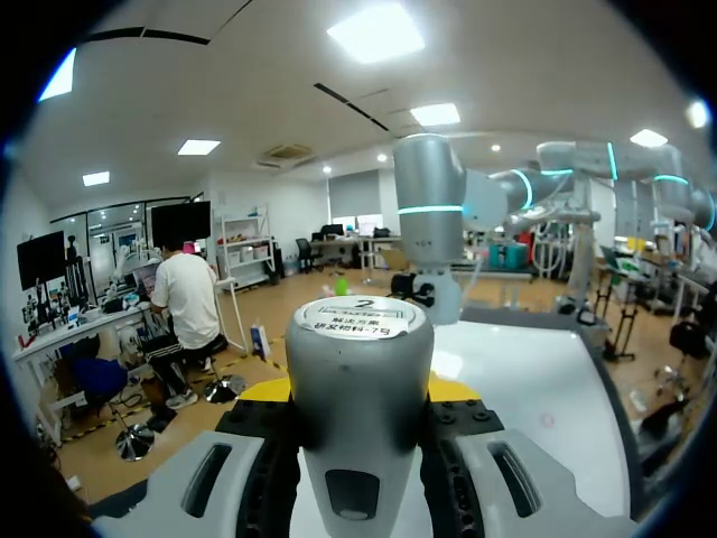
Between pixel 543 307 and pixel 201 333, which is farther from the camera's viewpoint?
pixel 543 307

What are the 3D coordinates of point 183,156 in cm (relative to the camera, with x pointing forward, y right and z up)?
(270.5, -302.7, 202.5)

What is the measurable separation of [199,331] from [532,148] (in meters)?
5.34

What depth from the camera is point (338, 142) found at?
12.112 feet

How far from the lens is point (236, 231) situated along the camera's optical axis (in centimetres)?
432.8

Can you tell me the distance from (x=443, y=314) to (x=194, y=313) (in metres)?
1.42

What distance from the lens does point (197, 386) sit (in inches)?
55.78

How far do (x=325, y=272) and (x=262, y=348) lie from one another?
11.968 ft

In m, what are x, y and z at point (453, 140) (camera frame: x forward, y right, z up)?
(3.427, 1.543, 2.380)

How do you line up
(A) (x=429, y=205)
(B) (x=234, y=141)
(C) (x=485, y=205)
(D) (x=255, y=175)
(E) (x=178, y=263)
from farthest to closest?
(D) (x=255, y=175) → (B) (x=234, y=141) → (E) (x=178, y=263) → (C) (x=485, y=205) → (A) (x=429, y=205)

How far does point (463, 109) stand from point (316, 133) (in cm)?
222.9

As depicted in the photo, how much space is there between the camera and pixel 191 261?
1.23 meters

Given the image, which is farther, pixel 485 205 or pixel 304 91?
pixel 304 91

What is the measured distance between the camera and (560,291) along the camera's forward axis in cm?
281.1

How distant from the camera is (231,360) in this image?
6.084 ft

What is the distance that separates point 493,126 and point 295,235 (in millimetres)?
4852

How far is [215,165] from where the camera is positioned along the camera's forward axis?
3.57 m

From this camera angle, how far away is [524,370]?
15.85 inches

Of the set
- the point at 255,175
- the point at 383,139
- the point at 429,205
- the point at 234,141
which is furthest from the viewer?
the point at 255,175

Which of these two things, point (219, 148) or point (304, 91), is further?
point (219, 148)

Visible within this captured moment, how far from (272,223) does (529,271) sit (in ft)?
16.60

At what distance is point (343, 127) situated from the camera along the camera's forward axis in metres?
3.06

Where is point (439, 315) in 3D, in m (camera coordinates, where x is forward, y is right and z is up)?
(0.336, 0.111, -0.056)
